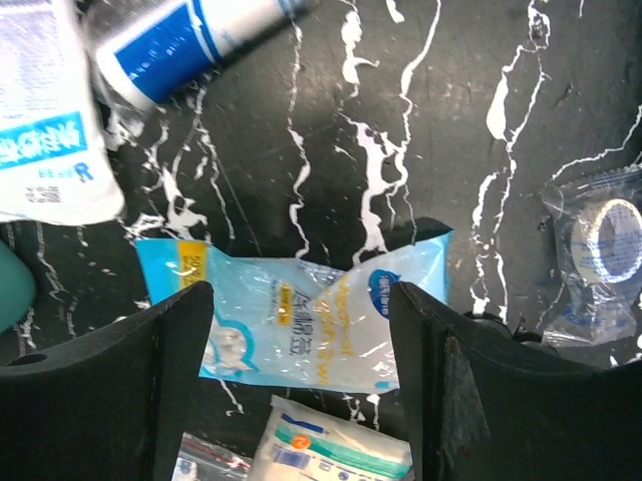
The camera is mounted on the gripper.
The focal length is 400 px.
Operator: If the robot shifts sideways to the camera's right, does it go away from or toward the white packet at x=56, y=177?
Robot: Away from.
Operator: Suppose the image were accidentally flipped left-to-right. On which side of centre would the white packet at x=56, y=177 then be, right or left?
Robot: Right.
